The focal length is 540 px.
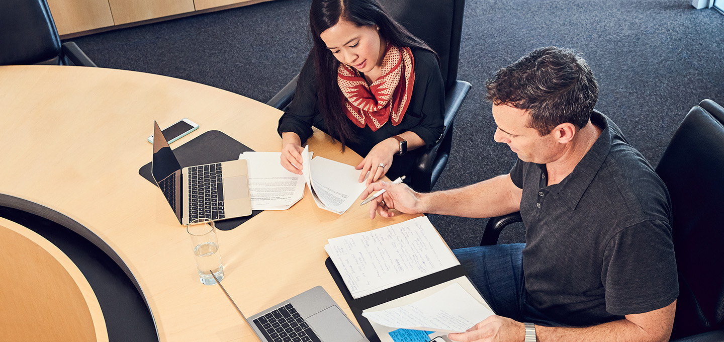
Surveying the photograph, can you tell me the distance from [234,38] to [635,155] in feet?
10.4

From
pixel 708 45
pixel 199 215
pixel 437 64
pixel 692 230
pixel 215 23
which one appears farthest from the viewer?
pixel 215 23

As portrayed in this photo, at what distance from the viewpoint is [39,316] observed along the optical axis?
1498mm

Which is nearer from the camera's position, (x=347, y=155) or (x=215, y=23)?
(x=347, y=155)

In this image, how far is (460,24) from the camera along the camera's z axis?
1.77 m

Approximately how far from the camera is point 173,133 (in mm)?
1783

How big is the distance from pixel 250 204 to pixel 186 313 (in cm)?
38

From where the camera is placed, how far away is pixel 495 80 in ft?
4.03

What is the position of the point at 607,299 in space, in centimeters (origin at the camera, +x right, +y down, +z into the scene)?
(52, 27, 114)

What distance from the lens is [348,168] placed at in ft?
5.32

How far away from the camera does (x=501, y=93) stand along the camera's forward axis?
120cm

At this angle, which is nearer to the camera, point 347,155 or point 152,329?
point 152,329

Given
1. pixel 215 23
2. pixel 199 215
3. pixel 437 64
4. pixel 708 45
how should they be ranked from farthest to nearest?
pixel 215 23 > pixel 708 45 > pixel 437 64 > pixel 199 215

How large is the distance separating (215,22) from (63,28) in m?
1.01

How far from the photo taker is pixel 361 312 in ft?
3.92

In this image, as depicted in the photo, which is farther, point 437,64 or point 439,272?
point 437,64

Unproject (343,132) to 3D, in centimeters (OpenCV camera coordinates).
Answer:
(-6, -13, 174)

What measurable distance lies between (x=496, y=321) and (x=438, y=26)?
103cm

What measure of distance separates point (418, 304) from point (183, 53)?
2.99m

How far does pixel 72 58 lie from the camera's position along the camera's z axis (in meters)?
2.23

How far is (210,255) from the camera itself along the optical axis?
1.28m

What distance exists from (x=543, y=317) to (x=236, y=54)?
284 cm

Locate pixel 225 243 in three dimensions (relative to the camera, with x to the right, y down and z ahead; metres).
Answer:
(-0.35, 0.19, 1.40)
